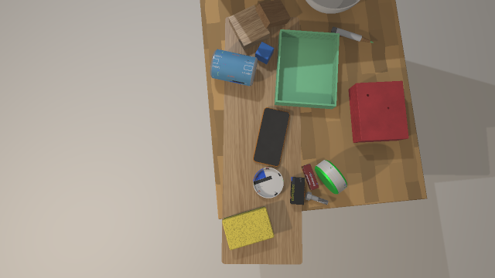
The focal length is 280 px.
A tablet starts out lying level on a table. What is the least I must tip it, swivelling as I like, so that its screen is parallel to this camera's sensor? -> about 6 deg
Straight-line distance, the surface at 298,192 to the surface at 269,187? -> about 74 mm
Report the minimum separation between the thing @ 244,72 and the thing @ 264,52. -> about 12 mm
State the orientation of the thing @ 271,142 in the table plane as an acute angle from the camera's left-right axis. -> about 77 deg
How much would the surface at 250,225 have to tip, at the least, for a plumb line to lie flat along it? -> about 90 deg
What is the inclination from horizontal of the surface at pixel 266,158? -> about 0 deg
